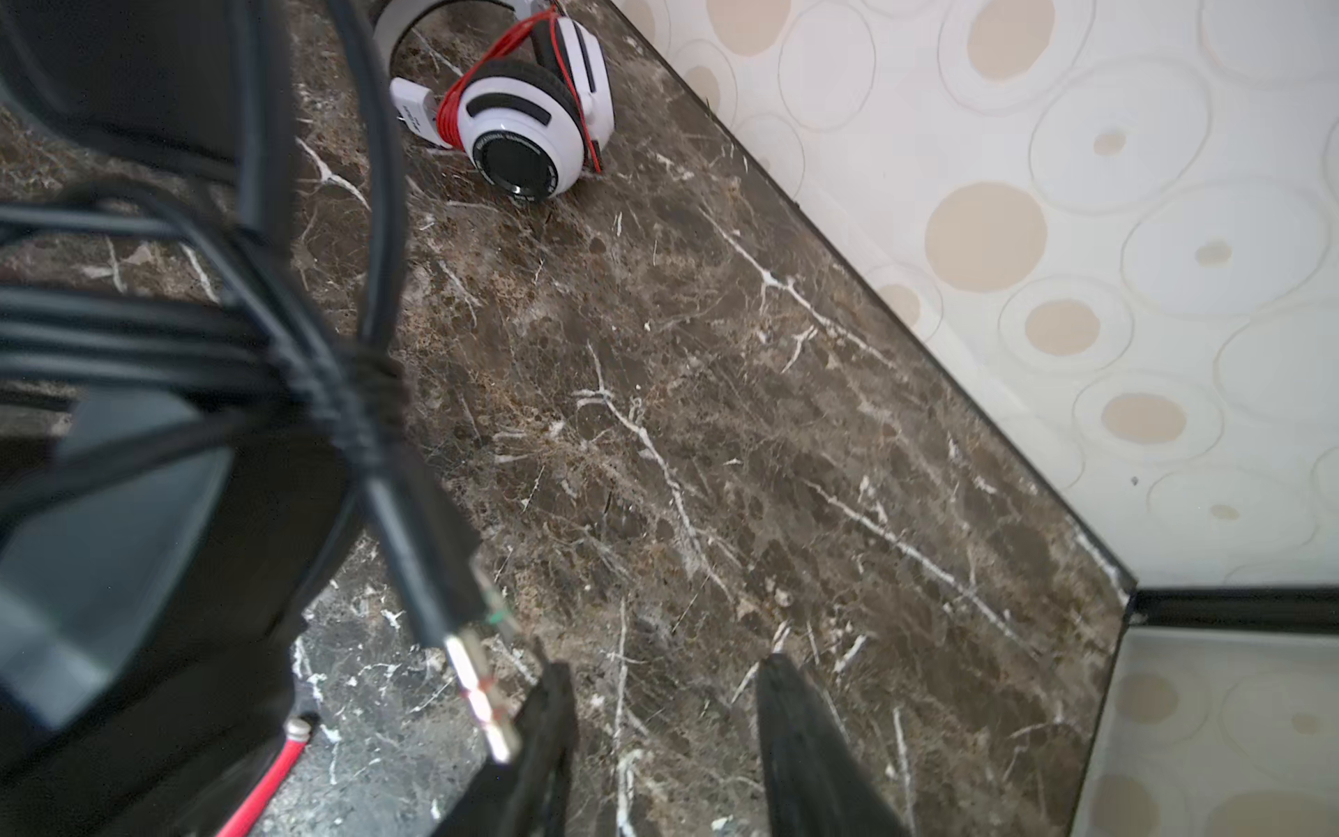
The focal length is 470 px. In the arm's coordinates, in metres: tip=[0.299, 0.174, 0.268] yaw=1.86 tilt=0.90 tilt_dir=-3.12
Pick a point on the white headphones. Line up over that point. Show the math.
White headphones: at (527, 117)
Where the gripper would land: (549, 637)
Offset right in the image ≈ -0.052 m
Offset up in the image ≈ 0.330 m
Image right, in the arm's axes = (cos(yaw), sin(yaw)) = (cos(1.86), sin(1.86)) = (-0.285, 0.958)
Image up, in the arm's axes = (-sin(yaw), cos(yaw)) = (-0.958, -0.285)
Move = offset right × image right + offset up × image up = -0.052 × (-0.285, 0.958) + 0.330 × (-0.958, -0.285) = (-0.301, -0.144) m
New position = tip + move = (0.299, 0.174) + (-0.301, -0.144) = (-0.002, 0.030) m
Distance to move = √((-0.301)² + (-0.144)²) = 0.334 m
Lined up before the move (within 0.02 m)? 0.334 ≥ 0.02, so no
